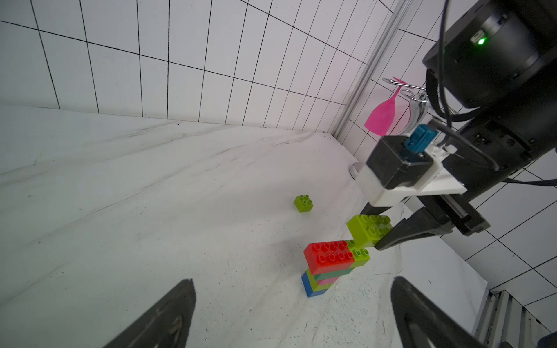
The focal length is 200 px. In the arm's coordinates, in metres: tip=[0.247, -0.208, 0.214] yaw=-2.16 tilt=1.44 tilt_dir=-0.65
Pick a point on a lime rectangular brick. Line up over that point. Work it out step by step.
Lime rectangular brick: at (369, 228)
Where the gripper would land: below the picture
Gap right in the picture: about 0.118 m
Gap up in the picture: about 0.102 m
Picture right, in the arm's axes = (cos(yaw), sin(yaw)) = (cos(-2.16), sin(-2.16)) = (-0.556, -0.831)
Picture up, in the arm's axes = (-sin(yaw), cos(yaw)) = (0.831, -0.556)
Move = gap right * picture right + gap up * picture up = 0.118 * (-0.556, -0.831) + 0.102 * (0.831, -0.556) = (0.019, -0.155) m
New position = tip + move = (0.247, -0.208) + (0.019, -0.155) = (0.266, -0.363) m
Length of the move = sqrt(0.019^2 + (-0.155)^2) = 0.156 m
Already lined up (within 0.02 m)? 0.156 >= 0.02, so no
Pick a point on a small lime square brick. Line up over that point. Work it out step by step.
Small lime square brick: at (304, 204)
Where the gripper would land: below the picture
Gap right in the picture: about 0.110 m
Gap up in the picture: about 0.269 m
Picture right, in the arm's axes = (cos(yaw), sin(yaw)) = (cos(-2.16), sin(-2.16)) = (-0.556, -0.831)
Picture up, in the arm's axes = (-sin(yaw), cos(yaw)) = (0.831, -0.556)
Move = gap right * picture right + gap up * picture up = 0.110 * (-0.556, -0.831) + 0.269 * (0.831, -0.556) = (0.162, -0.241) m
New position = tip + move = (0.247, -0.208) + (0.162, -0.241) = (0.409, -0.449) m
Length of the move = sqrt(0.162^2 + (-0.241)^2) = 0.290 m
Already lined up (within 0.02 m)? 0.290 >= 0.02, so no
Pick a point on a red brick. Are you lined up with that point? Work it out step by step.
Red brick: at (329, 256)
Where the gripper would land: below the picture
Gap right in the picture: about 0.102 m
Gap up in the picture: about 0.104 m
Picture right, in the arm's axes = (cos(yaw), sin(yaw)) = (cos(-2.16), sin(-2.16)) = (-0.556, -0.831)
Picture up, in the arm's axes = (-sin(yaw), cos(yaw)) = (0.831, -0.556)
Move = gap right * picture right + gap up * picture up = 0.102 * (-0.556, -0.831) + 0.104 * (0.831, -0.556) = (0.030, -0.143) m
New position = tip + move = (0.247, -0.208) + (0.030, -0.143) = (0.277, -0.351) m
Length of the move = sqrt(0.030^2 + (-0.143)^2) = 0.146 m
Lined up (within 0.02 m)? 0.146 >= 0.02, so no
